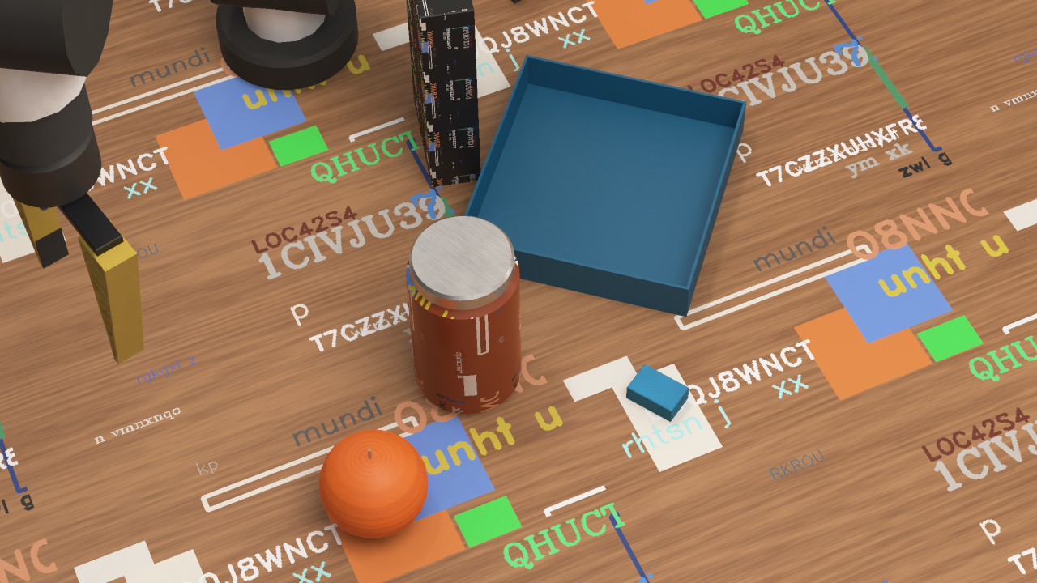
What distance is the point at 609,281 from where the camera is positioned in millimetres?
1663

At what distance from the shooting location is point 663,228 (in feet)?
5.630

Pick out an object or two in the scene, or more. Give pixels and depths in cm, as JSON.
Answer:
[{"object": "jar", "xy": [464, 314], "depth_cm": 151.7}, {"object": "box", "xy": [445, 87], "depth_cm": 165.1}]

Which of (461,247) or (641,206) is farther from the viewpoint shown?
(641,206)

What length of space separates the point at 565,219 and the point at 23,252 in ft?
1.380

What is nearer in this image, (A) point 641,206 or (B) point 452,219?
(B) point 452,219

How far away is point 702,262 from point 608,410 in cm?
14.9

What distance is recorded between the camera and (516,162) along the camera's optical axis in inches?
69.12

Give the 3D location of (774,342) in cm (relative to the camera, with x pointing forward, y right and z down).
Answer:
(165.7, 19.1, 3.8)

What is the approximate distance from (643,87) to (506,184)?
136 millimetres

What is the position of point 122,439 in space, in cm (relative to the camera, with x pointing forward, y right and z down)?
(161.4, -28.8, 10.8)

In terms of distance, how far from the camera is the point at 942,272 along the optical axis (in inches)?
66.63

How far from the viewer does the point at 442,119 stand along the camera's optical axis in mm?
1680

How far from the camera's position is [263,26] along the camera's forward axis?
5.837 ft

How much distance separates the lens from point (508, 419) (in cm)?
162.0

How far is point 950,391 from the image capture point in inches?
64.16

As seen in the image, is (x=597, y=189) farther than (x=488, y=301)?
Yes

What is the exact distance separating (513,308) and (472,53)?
0.206 meters
